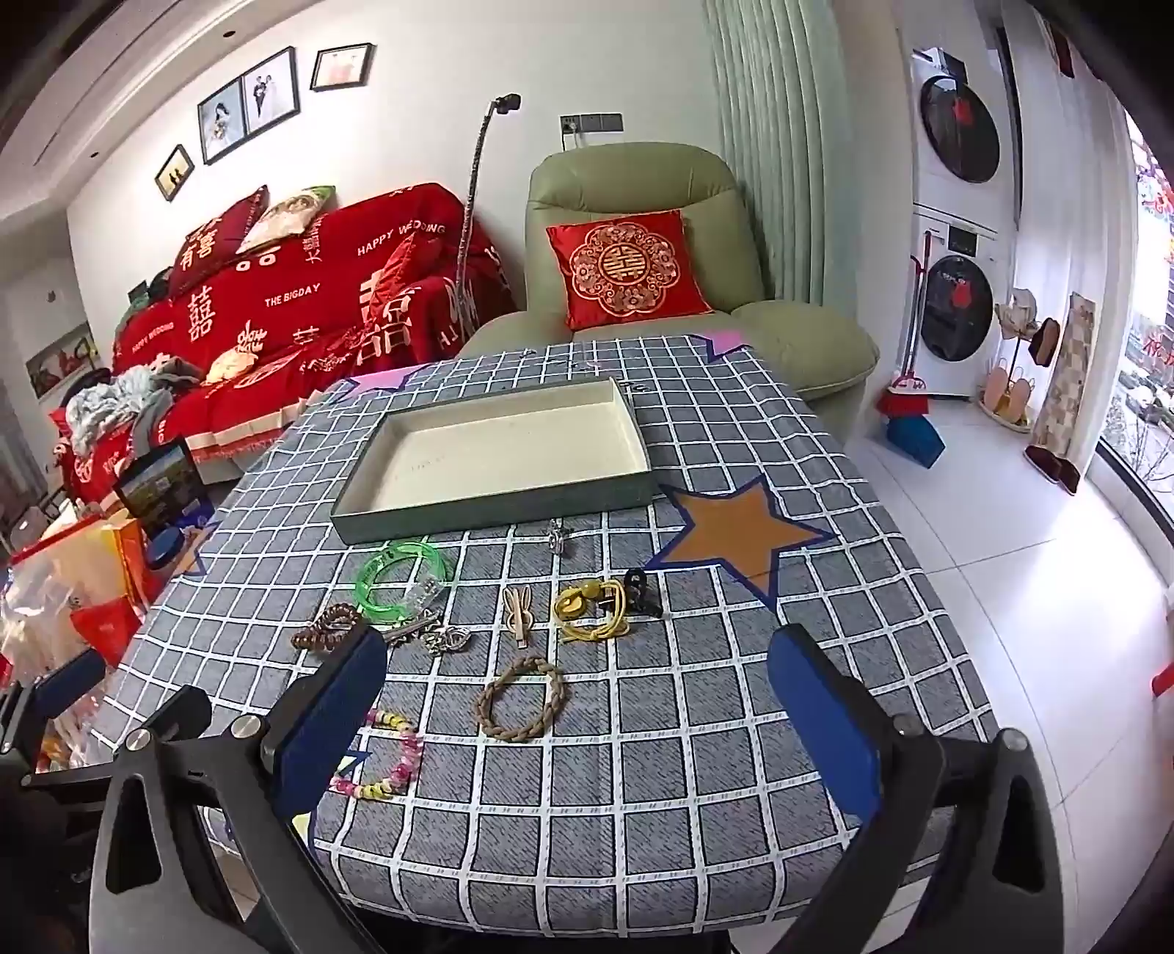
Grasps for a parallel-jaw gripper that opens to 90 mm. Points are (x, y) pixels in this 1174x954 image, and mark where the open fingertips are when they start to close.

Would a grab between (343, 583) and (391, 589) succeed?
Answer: Yes

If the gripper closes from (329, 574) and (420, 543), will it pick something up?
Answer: No

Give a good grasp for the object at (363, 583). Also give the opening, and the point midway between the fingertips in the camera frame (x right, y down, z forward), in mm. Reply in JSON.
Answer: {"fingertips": [[351, 593], [450, 556]], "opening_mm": 89, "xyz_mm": [-141, 60, 343]}

